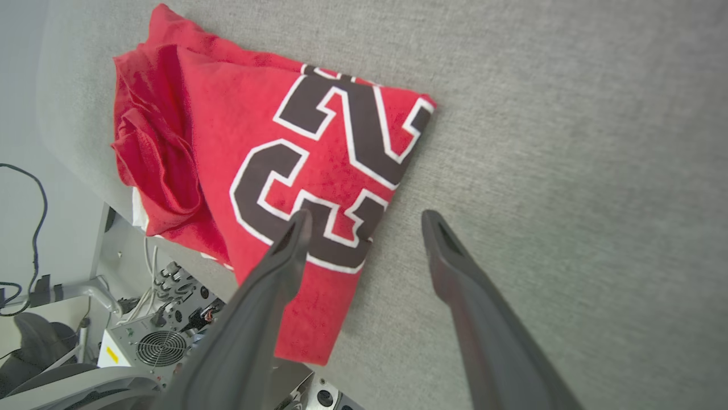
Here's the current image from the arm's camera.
From where the picture was taken, the surface at (128, 262) is about 91.7 centimetres away.
The camera sees the surface at (120, 376) at a depth of 26.1 centimetres.
The distance of the surface at (128, 262) from the surface at (462, 68) is about 118.4 centimetres.
The distance between the lens and the surface at (462, 68) is 12.9 centimetres.
Depth-wise, of the surface at (313, 148) and the surface at (212, 306), the nearer is the surface at (313, 148).
The estimated distance from the surface at (120, 376) to the surface at (212, 306) is 25.4 centimetres.
The additional distance from the camera to the surface at (105, 162), beyond the surface at (339, 286), is 15.7 centimetres.
The segment joining the surface at (105, 162) and the surface at (313, 148) has a length of 30.9 centimetres.
